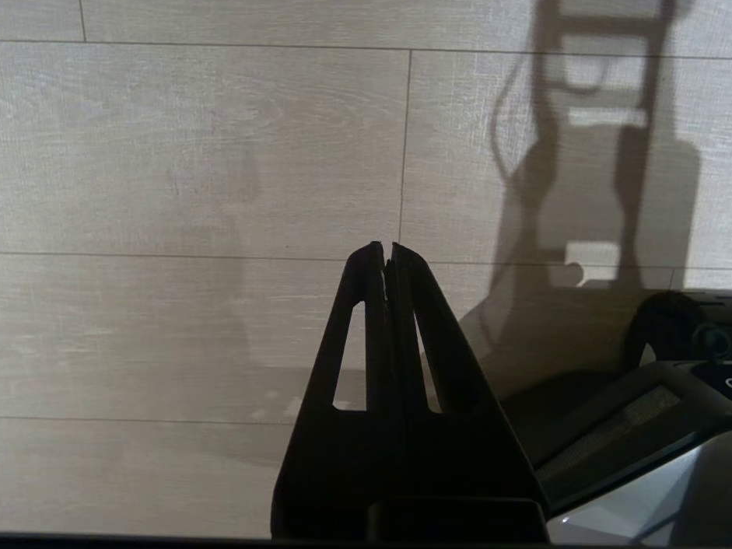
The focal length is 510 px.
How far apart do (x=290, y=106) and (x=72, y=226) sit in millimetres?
247

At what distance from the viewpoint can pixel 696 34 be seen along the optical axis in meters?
0.452

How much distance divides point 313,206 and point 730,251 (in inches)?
16.53

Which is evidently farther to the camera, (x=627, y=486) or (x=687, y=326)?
(x=687, y=326)

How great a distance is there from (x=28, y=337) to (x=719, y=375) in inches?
24.54

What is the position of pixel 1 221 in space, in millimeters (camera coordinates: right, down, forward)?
(-361, -53, 480)

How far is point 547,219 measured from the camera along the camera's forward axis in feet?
1.650

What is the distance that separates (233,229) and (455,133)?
23.0 centimetres

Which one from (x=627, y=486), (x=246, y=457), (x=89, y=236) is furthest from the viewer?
(x=246, y=457)

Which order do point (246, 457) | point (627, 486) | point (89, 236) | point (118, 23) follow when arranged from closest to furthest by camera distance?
point (627, 486), point (118, 23), point (89, 236), point (246, 457)

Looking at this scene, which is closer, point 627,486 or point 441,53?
point 627,486

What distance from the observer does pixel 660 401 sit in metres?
0.335

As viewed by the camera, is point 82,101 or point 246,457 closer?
point 82,101

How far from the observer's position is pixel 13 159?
461mm

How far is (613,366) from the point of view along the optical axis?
55.9 cm

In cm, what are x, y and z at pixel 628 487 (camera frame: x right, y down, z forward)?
(15.8, 12.9, 30.8)

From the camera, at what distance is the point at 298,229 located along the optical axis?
0.495m

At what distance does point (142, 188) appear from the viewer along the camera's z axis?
476 mm

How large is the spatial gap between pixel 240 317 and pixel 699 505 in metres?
0.406

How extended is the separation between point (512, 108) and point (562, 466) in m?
0.307

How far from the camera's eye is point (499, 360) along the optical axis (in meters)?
0.552

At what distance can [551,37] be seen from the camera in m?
0.449

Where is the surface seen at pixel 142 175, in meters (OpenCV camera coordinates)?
(-0.213, -0.095, 0.471)
